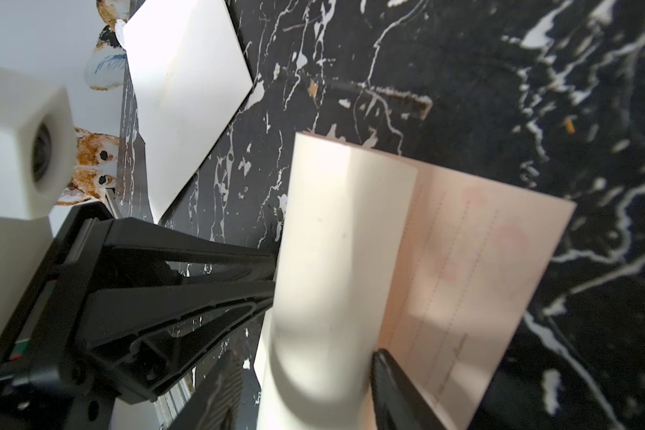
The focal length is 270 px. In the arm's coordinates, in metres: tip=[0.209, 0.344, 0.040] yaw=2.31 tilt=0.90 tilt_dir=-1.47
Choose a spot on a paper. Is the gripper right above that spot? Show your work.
Paper: at (190, 77)
Going straight down, the gripper lands at: (308, 362)
Gap right in the picture ~ -0.169 m
Gap up in the picture ~ 0.158 m
Picture right, in the arm's axes = (cos(yaw), sin(yaw)) = (cos(2.31), sin(2.31)) = (-0.674, 0.739)
Picture up, in the arm's axes = (-sin(yaw), cos(yaw)) = (-0.739, -0.674)
Move = gap right * picture right + gap up * picture up = -0.169 * (-0.674, 0.739) + 0.158 * (-0.739, -0.674) = (-0.003, -0.231) m
New position = tip + move = (0.209, 0.344) + (-0.003, -0.231) = (0.206, 0.113) m
Distance to move = sqrt((-0.003)**2 + (-0.231)**2) = 0.231 m
Lined up (within 0.02 m)? 0.231 >= 0.02, so no
